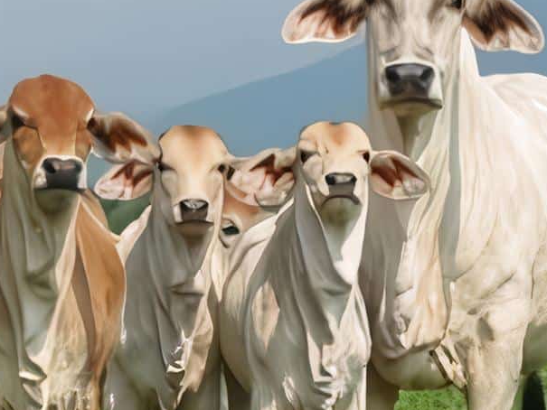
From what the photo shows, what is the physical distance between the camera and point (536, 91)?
943 centimetres

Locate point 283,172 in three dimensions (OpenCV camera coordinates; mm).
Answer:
(45, -150, 7450)

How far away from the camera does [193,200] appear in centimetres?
717

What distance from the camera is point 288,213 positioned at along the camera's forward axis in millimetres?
7455

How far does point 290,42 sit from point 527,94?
6.61ft

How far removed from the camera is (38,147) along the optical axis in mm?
6361

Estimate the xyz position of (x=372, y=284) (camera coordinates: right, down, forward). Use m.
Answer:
(0.45, 0.37, 7.54)

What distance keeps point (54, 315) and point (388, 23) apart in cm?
193

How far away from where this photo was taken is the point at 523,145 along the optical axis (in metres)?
8.30

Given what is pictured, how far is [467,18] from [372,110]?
68 centimetres

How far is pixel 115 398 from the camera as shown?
7642 millimetres

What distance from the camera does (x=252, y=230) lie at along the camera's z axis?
8.34 meters

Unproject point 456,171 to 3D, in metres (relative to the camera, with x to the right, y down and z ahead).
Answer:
(0.85, -0.16, 7.71)

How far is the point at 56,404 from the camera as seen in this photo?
6824 mm

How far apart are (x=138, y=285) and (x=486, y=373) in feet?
5.45

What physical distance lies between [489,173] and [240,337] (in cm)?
144

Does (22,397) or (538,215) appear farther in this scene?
(538,215)

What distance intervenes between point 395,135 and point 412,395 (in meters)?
5.72

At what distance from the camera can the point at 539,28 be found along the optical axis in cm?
772
